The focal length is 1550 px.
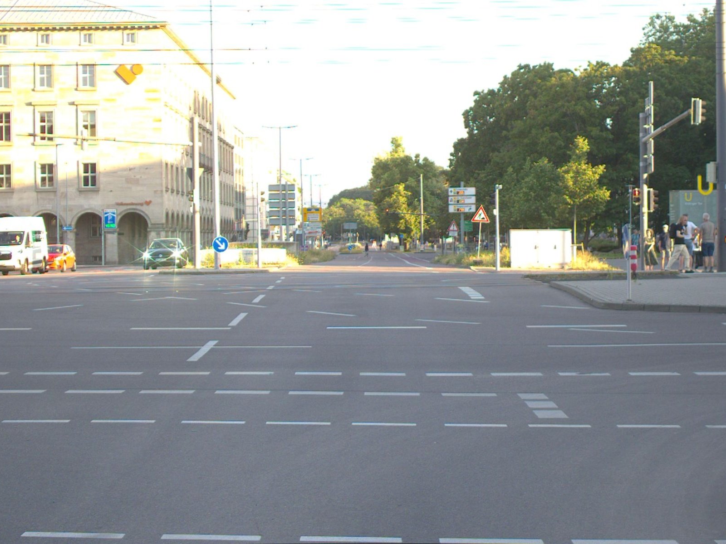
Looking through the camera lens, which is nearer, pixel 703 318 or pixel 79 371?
pixel 79 371

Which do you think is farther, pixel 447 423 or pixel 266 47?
pixel 266 47

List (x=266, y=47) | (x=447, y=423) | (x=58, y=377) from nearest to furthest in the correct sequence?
(x=447, y=423), (x=58, y=377), (x=266, y=47)

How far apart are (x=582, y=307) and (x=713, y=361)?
9.24m

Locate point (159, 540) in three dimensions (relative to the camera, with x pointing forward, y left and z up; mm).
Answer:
(7962, 1040, -1363)

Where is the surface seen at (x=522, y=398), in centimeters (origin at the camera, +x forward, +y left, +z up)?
(1444, -149, -117)

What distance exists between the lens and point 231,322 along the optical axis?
24.4 metres

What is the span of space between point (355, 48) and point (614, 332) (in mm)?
15765

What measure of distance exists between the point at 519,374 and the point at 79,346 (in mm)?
6336

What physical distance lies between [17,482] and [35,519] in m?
1.31

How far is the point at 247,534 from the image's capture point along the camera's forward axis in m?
8.07

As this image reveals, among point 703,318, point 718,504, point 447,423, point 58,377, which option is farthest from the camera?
point 703,318

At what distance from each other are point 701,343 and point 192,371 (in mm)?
6958

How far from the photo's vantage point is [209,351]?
62.5ft

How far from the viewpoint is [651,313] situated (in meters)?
25.3

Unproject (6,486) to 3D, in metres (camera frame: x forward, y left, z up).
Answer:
(9.41, 2.16, -1.29)

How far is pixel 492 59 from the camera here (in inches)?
1540

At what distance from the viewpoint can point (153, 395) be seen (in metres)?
14.5

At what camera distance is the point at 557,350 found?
19.1 m

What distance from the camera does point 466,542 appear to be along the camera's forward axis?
25.9 ft

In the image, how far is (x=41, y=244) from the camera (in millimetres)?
70972

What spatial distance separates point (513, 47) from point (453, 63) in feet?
9.30
